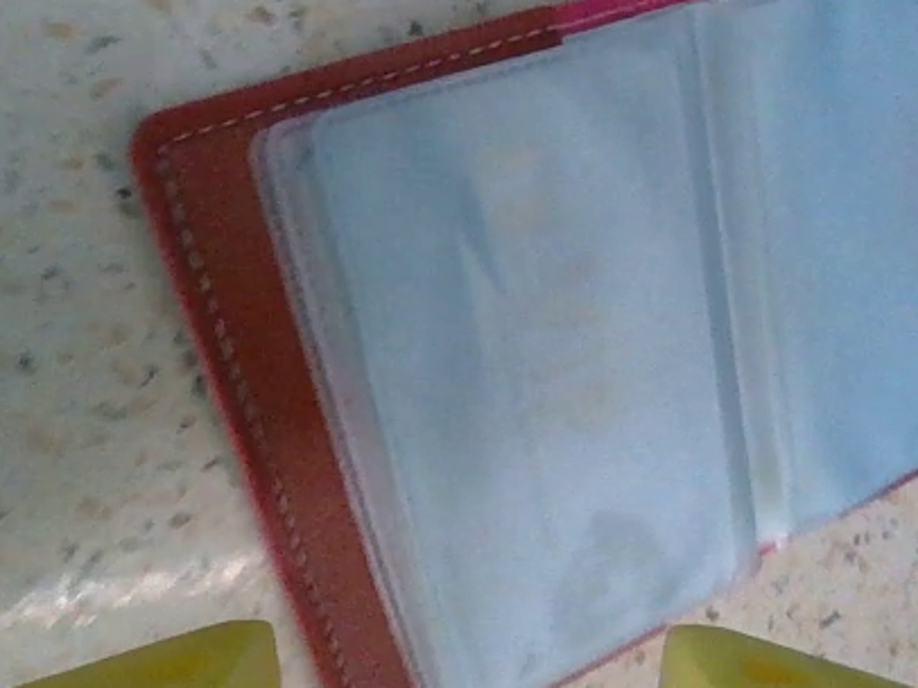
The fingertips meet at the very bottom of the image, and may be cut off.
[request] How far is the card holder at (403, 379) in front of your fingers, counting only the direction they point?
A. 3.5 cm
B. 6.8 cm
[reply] A.
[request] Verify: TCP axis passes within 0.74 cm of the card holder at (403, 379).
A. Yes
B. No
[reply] B.
